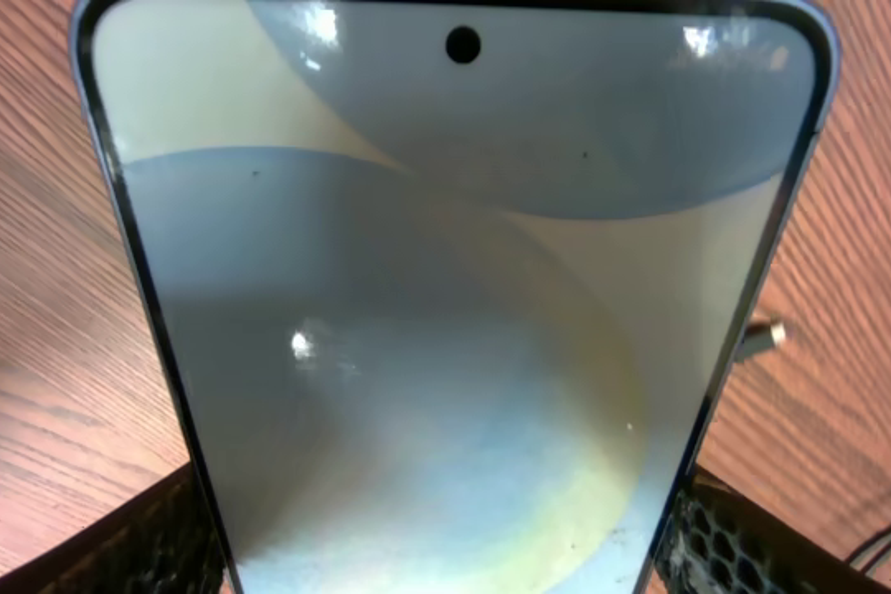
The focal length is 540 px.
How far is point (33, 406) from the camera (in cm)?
25.9
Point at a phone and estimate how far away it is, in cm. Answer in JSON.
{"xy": [451, 192], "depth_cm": 6.0}
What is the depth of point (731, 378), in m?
0.261
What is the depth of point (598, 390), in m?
0.074
